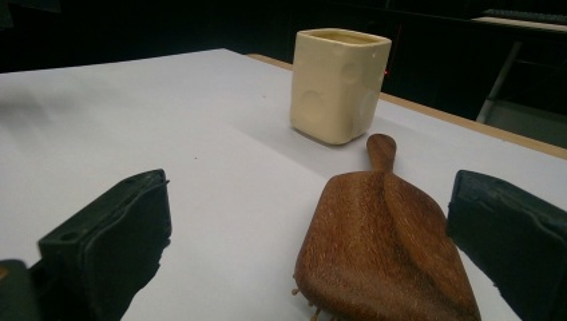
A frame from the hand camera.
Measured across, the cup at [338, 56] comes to 3.6 inches.
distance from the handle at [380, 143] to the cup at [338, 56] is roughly 3.7 inches
